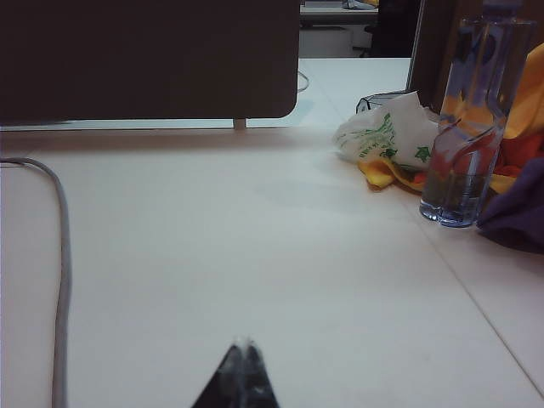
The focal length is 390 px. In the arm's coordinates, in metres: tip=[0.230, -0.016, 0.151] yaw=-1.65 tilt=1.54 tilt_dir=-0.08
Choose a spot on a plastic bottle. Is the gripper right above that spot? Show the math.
Plastic bottle: pixel (463, 127)
Going straight down, the gripper lands: below the image
Offset right in the image ~ 0.185 m
Offset up in the image ~ 0.280 m
Image right, in the arm's axes = (cos(yaw), sin(yaw)) = (cos(-1.65), sin(-1.65)) = (-0.079, -0.997)
Image up, in the arm's axes = (-sin(yaw), cos(yaw)) = (0.997, -0.079)
Move = offset right * image right + offset up * image up = 0.185 * (-0.079, -0.997) + 0.280 * (0.997, -0.079) = (0.265, -0.207) m
Target = tip + move = (0.230, -0.016) + (0.265, -0.207) = (0.495, -0.223) m
Length of the move = sqrt(0.265**2 + (-0.207)**2) = 0.336 m
Lined up (within 0.02 m)? 0.336 >= 0.02, so no
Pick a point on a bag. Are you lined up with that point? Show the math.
Bag: pixel (387, 137)
Going straight down, the gripper lands: below the image
Offset right in the image ~ 0.145 m
Offset up in the image ~ 0.393 m
Image right, in the arm's axes = (cos(yaw), sin(yaw)) = (cos(-1.65), sin(-1.65)) = (-0.079, -0.997)
Image up, in the arm's axes = (-sin(yaw), cos(yaw)) = (0.997, -0.079)
Move = offset right * image right + offset up * image up = 0.145 * (-0.079, -0.997) + 0.393 * (0.997, -0.079) = (0.380, -0.176) m
Target = tip + move = (0.230, -0.016) + (0.380, -0.176) = (0.610, -0.192) m
Length of the move = sqrt(0.380**2 + (-0.176)**2) = 0.419 m
Lined up (within 0.02 m)? 0.419 >= 0.02, so no
